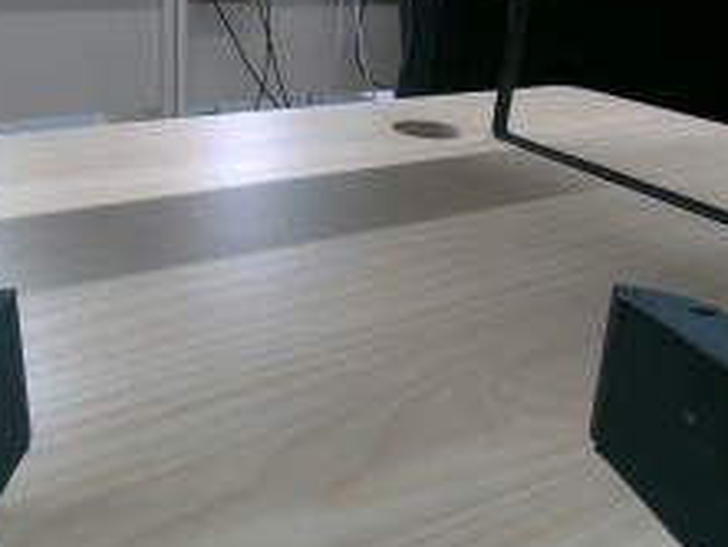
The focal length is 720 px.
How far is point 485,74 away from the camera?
146.3 centimetres

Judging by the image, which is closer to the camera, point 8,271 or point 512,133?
point 8,271

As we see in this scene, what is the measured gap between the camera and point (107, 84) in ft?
4.28

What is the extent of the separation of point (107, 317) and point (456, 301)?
10.8 cm

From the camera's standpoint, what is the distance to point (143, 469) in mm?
145

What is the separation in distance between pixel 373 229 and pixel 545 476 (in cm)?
13.5

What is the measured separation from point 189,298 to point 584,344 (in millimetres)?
116

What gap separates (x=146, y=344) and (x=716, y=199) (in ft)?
0.94

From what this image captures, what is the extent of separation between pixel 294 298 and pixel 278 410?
57 millimetres

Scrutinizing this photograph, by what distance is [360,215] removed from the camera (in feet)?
0.95

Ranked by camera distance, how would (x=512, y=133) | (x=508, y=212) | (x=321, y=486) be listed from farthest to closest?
(x=512, y=133) > (x=508, y=212) > (x=321, y=486)

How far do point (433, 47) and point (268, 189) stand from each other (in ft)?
3.86

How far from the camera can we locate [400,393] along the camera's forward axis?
18.3 centimetres

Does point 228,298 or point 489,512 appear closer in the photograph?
point 489,512

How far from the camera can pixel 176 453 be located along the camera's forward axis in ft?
0.49

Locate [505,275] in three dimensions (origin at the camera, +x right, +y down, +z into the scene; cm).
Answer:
(4.7, 0.1, 25.5)

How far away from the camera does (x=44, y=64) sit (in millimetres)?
1221

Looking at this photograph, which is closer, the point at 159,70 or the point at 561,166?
the point at 561,166

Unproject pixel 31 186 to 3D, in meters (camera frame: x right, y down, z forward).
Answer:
(-0.138, -0.036, 0.280)

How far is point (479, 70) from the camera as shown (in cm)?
146.6

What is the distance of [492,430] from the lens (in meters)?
0.17

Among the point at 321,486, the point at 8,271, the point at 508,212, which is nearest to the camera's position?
the point at 321,486

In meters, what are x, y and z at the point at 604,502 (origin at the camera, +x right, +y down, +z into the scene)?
(0.049, 0.048, 0.158)
